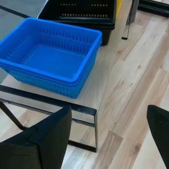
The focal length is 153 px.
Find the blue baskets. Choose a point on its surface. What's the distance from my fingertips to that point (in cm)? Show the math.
Where the fingertips would meet: at (109, 112), depth ≈ 11.0 cm
Blue baskets: at (49, 59), depth ≈ 30.3 cm
Forward = object depth - fingertip depth = 30.3 - 11.0 = 19.3 cm
Right of the fingertips ≈ -10.1 cm
Down from the fingertips ≈ -7.2 cm
Distance = √(forward² + right² + down²) = √(19.3² + (-10.1)² + (-7.2)²) = 22.9 cm
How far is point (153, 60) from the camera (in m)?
0.514
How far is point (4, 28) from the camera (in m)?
2.018
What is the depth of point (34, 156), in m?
0.057
